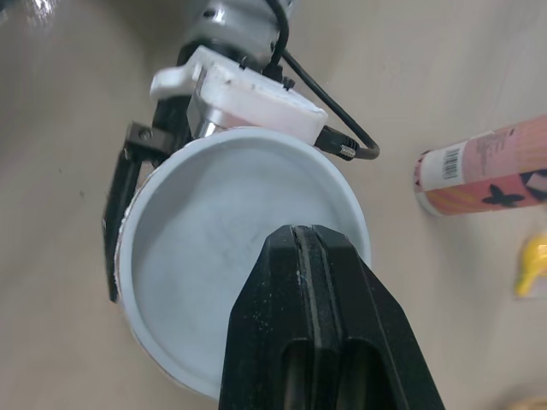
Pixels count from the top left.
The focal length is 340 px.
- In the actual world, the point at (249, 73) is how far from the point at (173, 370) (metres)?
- approx. 0.096 m
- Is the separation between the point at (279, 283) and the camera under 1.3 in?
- no
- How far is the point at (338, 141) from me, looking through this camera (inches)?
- approx. 5.8 in
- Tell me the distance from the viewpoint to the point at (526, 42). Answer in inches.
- approx. 16.6 in
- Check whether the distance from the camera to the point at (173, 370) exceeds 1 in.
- yes
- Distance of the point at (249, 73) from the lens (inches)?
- approx. 4.6 in
